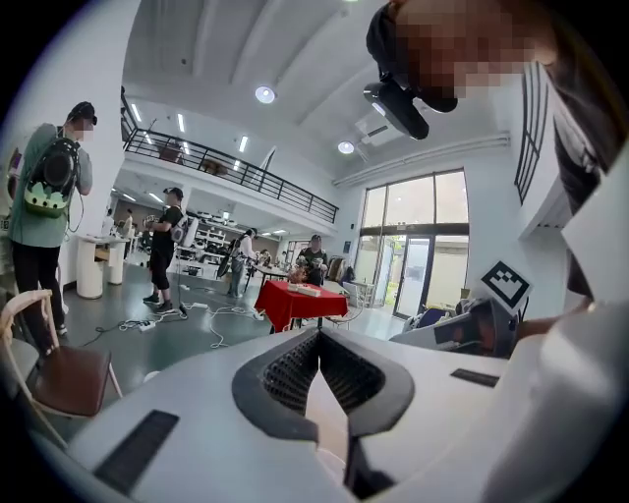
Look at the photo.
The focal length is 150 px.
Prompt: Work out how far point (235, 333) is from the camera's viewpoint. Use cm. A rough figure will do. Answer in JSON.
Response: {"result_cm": 161}

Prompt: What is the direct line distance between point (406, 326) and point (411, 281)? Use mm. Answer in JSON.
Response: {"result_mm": 1730}

